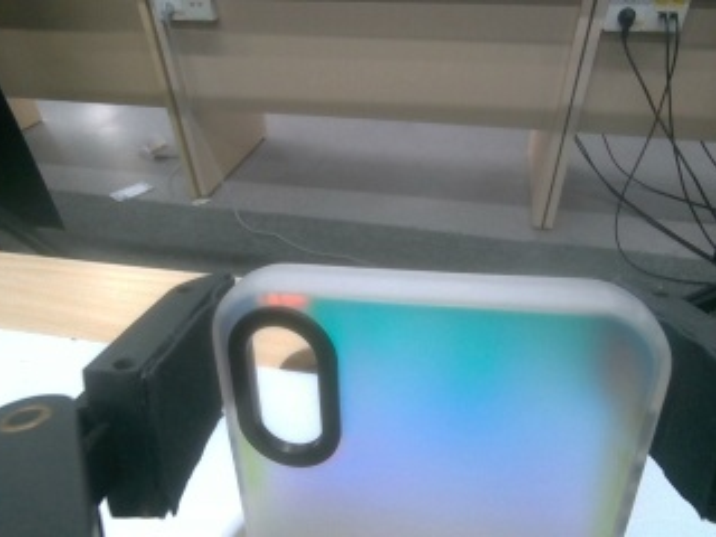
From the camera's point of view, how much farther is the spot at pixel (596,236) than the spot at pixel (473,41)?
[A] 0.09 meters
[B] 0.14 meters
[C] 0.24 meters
C
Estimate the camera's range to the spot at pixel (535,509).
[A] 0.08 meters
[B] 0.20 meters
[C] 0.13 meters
A
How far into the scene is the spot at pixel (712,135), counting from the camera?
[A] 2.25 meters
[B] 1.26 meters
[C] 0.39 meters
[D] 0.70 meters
B
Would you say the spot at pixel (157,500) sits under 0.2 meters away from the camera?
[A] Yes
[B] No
A
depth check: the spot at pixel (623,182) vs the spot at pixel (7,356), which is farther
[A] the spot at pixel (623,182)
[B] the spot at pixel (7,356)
A
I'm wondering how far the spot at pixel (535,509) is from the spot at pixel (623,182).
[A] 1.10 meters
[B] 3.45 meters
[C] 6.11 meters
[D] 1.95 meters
D
